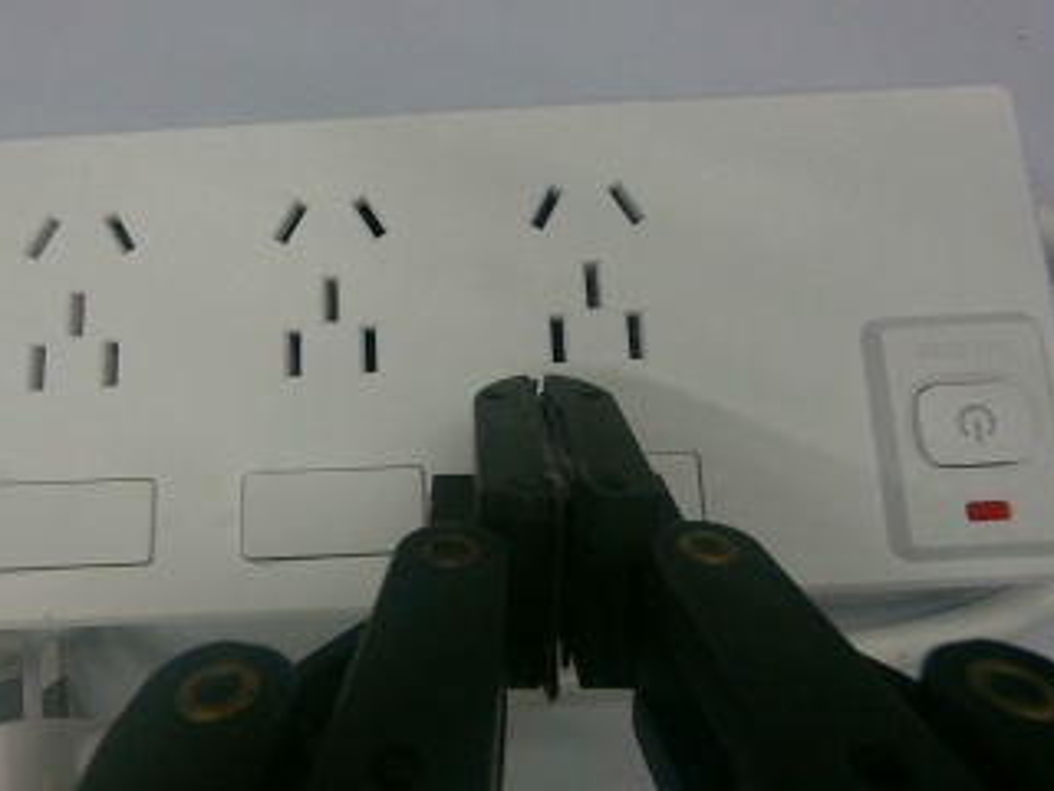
I need the length of the power button. A rough figure will do. Reply in plain English.
It's 2 cm long.

